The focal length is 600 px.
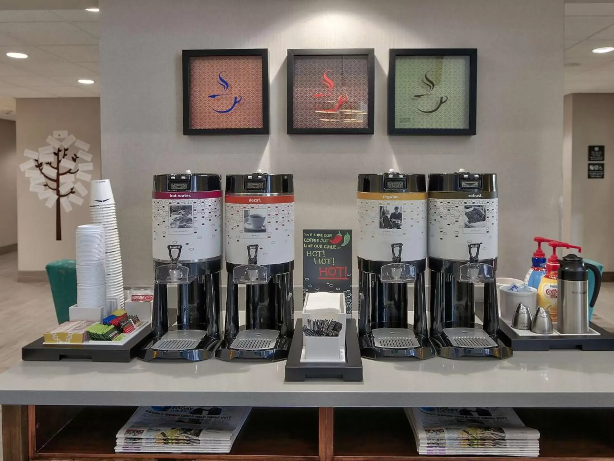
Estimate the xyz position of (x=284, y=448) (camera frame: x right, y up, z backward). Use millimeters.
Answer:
(-59, -584, -1592)

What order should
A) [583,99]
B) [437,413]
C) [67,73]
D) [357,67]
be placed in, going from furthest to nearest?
[583,99], [67,73], [357,67], [437,413]

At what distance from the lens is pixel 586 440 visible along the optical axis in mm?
1619

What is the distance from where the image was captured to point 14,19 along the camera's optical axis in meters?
4.16

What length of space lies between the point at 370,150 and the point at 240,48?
0.69 metres

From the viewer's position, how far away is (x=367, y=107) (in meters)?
2.48

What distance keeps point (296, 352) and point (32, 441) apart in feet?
2.42

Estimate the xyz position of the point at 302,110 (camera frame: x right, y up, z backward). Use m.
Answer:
(-0.02, 0.50, -2.49)

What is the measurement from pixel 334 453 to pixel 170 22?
6.13 feet

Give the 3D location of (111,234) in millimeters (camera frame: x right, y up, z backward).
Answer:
(-683, -14, -2110)

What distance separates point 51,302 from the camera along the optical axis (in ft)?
23.1

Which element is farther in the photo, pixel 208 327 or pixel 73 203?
pixel 73 203

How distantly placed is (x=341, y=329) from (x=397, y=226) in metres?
0.40

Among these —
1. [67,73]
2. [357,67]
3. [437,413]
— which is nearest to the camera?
[437,413]

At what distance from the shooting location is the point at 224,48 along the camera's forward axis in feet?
8.26

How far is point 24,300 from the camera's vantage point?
7.15 meters

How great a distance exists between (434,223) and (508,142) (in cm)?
82

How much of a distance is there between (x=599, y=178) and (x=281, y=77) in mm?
6659

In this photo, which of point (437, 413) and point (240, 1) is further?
point (240, 1)

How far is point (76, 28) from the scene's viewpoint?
4408mm

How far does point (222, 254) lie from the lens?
6.90ft

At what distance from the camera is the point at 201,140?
256cm

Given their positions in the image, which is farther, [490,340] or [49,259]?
[49,259]
